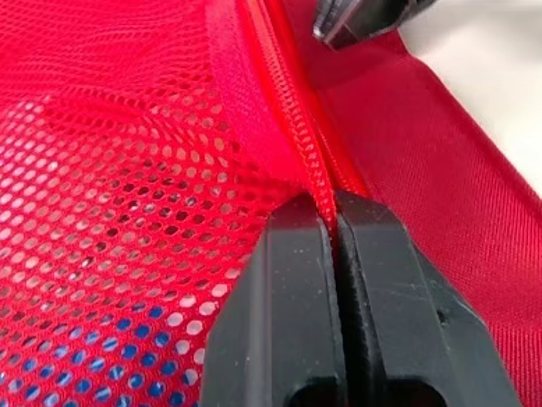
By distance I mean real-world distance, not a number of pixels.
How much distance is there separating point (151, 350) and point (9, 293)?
3.9cm

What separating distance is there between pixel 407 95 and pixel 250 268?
0.091 meters

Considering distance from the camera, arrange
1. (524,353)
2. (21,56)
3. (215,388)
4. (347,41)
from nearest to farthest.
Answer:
(215,388)
(524,353)
(347,41)
(21,56)

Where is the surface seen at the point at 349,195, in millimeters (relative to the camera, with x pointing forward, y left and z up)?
(89, -13, 1)

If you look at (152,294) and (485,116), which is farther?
(485,116)

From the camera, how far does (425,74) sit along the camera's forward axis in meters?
0.151

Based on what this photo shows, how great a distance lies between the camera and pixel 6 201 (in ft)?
0.443

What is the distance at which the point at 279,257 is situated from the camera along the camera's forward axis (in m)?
0.071

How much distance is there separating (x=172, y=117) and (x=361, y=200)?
0.062m

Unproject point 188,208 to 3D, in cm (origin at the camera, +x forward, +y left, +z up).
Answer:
(12.0, 1.8, -0.1)

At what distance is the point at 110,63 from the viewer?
155 millimetres

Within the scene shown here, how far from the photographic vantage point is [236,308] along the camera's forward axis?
0.227 feet

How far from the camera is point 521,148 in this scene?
0.452ft

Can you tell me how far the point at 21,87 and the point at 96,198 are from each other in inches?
2.50

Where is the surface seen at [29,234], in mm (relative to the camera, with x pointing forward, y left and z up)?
(125, 55, -7)

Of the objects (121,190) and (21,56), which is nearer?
(121,190)

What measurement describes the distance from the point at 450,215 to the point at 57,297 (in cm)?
8.7

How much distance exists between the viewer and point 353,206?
0.084 metres

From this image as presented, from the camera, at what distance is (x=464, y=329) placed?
0.063 m

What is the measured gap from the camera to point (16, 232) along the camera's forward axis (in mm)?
126

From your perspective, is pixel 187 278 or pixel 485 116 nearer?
pixel 187 278

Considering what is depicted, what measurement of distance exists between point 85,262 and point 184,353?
0.110ft

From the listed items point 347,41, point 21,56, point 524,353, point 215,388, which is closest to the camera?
point 215,388
